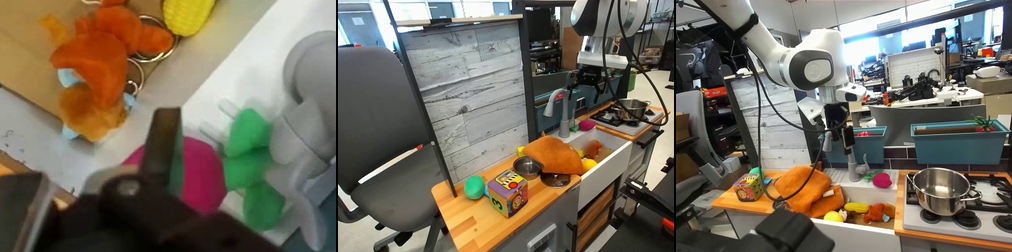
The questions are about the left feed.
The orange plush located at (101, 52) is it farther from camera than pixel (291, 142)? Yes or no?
yes
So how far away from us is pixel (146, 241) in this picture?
105mm
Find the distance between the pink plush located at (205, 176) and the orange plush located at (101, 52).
104mm
